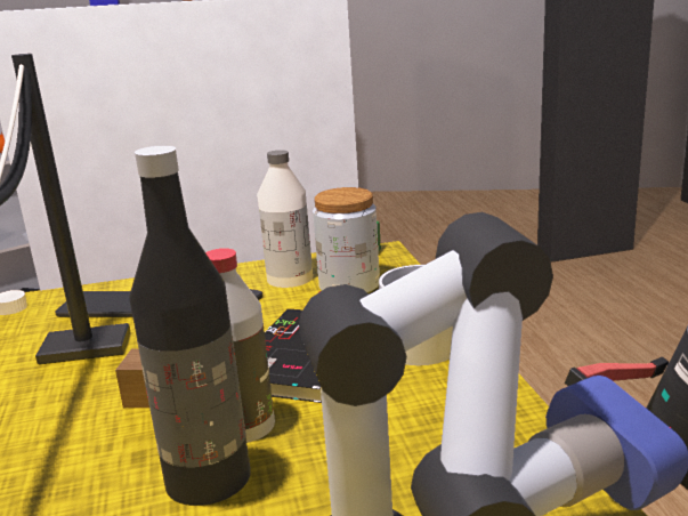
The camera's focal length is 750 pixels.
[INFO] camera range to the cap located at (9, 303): 41.5 inches
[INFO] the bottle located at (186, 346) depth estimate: 23.3 inches
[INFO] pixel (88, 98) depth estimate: 54.0 inches
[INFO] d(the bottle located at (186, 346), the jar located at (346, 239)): 17.0 inches
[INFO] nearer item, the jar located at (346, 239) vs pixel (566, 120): The jar located at (346, 239)
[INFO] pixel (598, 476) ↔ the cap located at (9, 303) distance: 33.7 inches
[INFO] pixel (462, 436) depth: 17.4 inches
